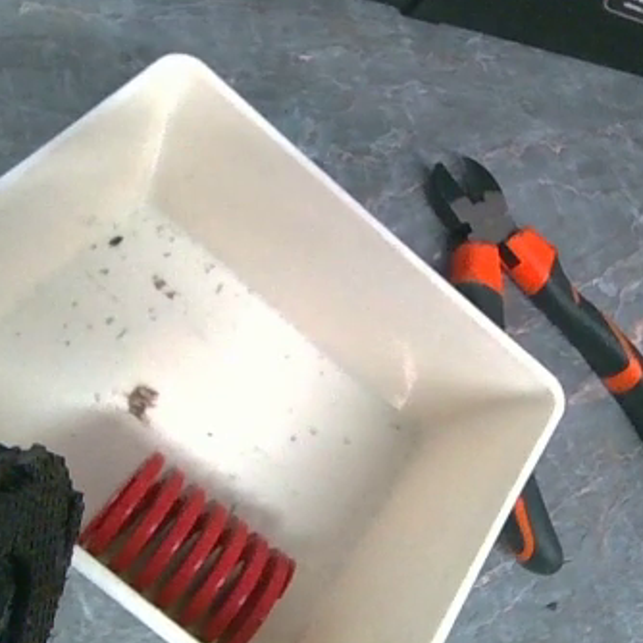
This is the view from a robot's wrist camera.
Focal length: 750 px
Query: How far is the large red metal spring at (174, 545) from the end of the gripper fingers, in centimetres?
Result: Around 12.4 cm, I'd say.
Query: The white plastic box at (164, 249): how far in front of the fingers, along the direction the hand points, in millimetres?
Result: Roughly 154 mm ahead of the tips.
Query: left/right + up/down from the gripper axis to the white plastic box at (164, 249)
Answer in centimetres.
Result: Shift 9.3 cm to the left and 3.4 cm down.
